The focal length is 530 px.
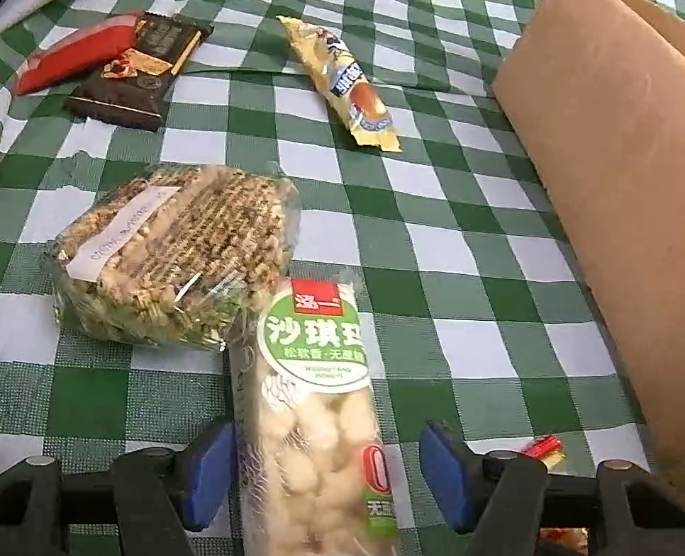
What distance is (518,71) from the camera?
36.9cm

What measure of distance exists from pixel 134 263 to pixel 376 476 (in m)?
0.096

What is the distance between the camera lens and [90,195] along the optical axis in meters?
0.219

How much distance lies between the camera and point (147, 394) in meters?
0.168

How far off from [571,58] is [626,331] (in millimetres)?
182

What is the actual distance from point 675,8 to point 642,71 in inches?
18.99

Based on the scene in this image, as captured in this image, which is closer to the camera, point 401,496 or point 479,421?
point 401,496

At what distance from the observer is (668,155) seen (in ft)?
0.730

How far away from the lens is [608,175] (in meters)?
0.268

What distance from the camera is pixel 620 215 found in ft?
0.842

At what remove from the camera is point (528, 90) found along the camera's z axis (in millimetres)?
355

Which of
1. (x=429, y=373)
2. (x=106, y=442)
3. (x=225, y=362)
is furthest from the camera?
(x=429, y=373)

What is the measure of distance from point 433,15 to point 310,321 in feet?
1.411

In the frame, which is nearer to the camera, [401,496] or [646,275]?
[401,496]

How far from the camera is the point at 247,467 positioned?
5.24 inches

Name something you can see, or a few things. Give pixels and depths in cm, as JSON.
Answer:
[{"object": "yellow bar", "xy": [347, 84], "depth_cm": 30.3}, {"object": "dark chocolate bar", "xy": [125, 66], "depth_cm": 26.4}, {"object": "green label", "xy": [317, 338], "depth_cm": 16.2}]

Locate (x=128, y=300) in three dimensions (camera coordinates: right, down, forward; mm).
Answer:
(-63, 6, 147)

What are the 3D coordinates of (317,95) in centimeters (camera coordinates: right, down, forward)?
(-1.6, -11.9, 32.8)
